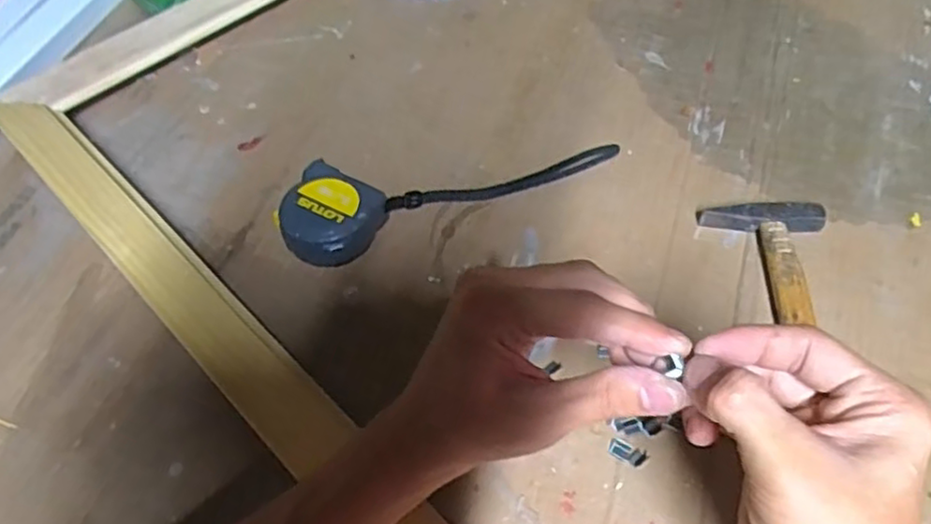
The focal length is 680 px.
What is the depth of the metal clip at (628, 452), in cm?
37.4
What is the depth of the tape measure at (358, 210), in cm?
47.4
